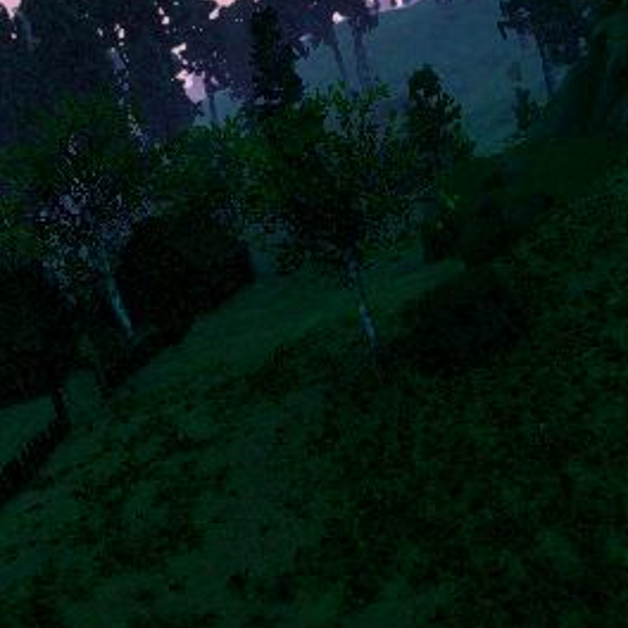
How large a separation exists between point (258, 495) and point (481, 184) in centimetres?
2717

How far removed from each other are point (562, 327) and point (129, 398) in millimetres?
21722

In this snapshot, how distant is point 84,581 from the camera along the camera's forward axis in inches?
872

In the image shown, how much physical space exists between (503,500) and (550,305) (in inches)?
394

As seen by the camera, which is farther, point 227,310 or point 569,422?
point 227,310

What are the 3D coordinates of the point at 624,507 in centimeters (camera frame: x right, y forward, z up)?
(625, 1620, -390)

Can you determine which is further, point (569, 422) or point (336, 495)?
point (336, 495)

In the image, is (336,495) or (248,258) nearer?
(336,495)

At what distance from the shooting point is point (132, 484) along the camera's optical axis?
27.1 meters

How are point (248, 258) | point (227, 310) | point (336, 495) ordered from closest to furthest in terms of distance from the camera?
point (336, 495)
point (227, 310)
point (248, 258)

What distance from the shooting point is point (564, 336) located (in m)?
24.2

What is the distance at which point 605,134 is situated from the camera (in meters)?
42.3

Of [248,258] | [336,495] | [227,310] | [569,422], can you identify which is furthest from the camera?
[248,258]

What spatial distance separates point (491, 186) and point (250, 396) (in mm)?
18589

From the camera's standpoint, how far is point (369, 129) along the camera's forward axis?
25474mm

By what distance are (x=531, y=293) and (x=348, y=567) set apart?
13.4 metres

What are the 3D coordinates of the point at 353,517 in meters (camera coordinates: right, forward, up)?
(0.97, 20.69, -5.36)

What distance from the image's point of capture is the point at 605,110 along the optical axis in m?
44.9

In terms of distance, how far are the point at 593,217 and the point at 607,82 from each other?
1737cm

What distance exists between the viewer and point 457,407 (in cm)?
2327

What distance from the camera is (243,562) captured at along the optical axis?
68.3 feet

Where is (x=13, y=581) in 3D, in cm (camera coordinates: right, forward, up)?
(-923, 2312, -811)

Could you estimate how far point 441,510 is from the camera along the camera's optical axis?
1922 cm
